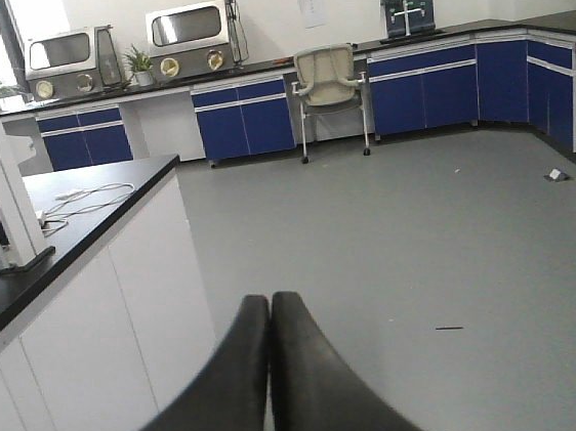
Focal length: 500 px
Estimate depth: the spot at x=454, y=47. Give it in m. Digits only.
3.806
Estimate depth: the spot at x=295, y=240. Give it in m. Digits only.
2.667
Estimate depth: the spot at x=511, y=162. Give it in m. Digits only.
3.216
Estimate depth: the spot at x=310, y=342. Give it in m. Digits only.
0.093
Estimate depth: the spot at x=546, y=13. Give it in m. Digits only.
3.680
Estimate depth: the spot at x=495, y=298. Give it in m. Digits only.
1.894
